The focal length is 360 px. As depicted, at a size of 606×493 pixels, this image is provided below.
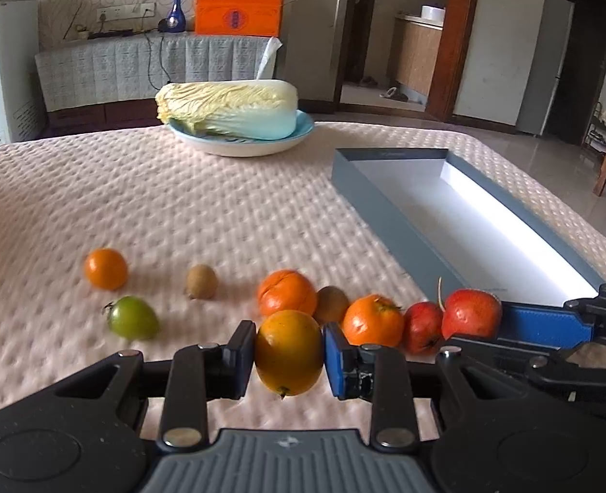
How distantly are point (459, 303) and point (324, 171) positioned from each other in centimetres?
31.4

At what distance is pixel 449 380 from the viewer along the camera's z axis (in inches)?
3.15

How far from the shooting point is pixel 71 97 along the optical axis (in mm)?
1400

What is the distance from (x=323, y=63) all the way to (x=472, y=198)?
1.960 metres

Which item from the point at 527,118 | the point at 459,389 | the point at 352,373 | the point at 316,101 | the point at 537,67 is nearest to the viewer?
the point at 459,389

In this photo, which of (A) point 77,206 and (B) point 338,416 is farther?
(A) point 77,206

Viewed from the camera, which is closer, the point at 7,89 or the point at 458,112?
the point at 7,89

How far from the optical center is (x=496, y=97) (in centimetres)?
254.3

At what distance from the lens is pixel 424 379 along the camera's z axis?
0.092 m

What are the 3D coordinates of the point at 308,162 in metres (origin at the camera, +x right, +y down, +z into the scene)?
(0.008, -0.106, 0.450)

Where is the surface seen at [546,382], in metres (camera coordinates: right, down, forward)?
(0.083, 0.046, 0.095)

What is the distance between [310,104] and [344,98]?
60.7cm

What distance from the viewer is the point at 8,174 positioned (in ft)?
1.158

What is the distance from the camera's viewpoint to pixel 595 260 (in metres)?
0.354

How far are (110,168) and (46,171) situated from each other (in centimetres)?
9.4

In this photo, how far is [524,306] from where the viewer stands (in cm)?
14.7

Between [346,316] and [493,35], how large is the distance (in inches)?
116.13

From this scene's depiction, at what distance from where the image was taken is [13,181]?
13.47 inches

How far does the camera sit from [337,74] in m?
2.122

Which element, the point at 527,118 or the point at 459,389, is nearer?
the point at 459,389

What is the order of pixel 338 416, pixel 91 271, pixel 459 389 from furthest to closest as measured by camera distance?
pixel 91 271, pixel 338 416, pixel 459 389

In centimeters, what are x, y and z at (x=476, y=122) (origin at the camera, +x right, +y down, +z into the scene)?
(145.7, -103.4, 264.3)

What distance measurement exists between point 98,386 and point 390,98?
3.262 meters
